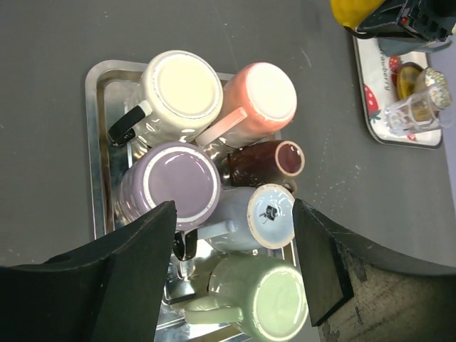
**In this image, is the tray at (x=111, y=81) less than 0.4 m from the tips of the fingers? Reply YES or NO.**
YES

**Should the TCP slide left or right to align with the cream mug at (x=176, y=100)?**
left

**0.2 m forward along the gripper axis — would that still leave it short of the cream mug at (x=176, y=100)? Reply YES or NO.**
NO

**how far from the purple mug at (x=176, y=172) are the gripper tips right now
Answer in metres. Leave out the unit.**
0.117

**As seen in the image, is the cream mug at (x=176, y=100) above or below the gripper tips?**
above

